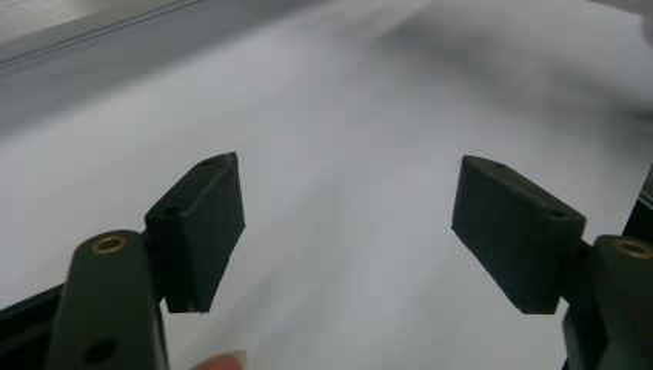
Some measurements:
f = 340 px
lens-to-spot at (308, 125) distance	20.1 cm
lens-to-spot at (316, 232) distance	16.7 cm
lens-to-spot at (230, 349) distance	13.4 cm
lens-to-spot at (108, 221) distance	15.0 cm
lens-to-spot at (140, 107) distance	18.5 cm
lens-to-spot at (502, 119) distance	23.9 cm
the spot at (230, 349) → the spot at (108, 221) length	7.9 cm
distance from the spot at (502, 119) to the spot at (308, 125)	14.3 cm
